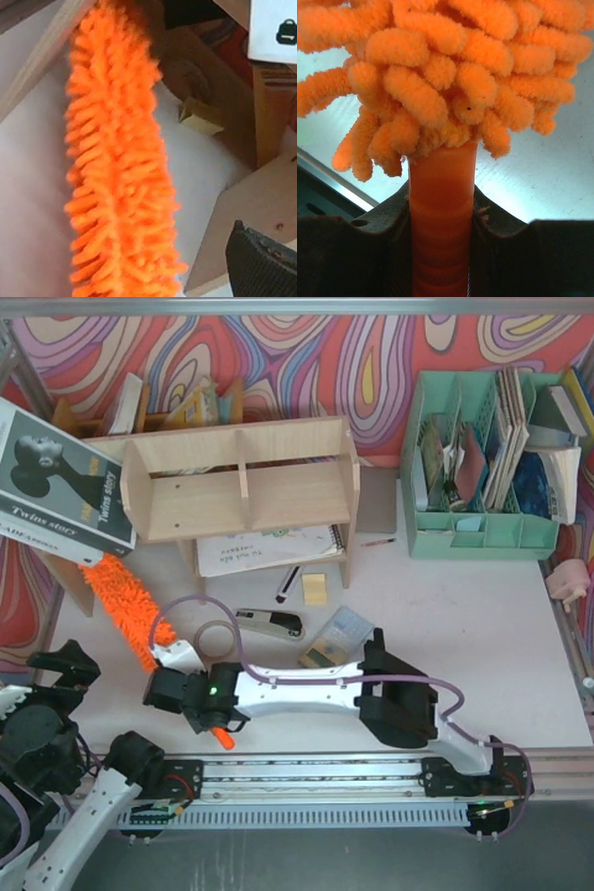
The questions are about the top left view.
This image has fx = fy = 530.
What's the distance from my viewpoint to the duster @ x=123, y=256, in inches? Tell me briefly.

About 13.8 inches from the camera.

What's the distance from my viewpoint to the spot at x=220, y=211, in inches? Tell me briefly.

About 23.1 inches from the camera.

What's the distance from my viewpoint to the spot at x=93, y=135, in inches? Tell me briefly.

About 15.5 inches from the camera.

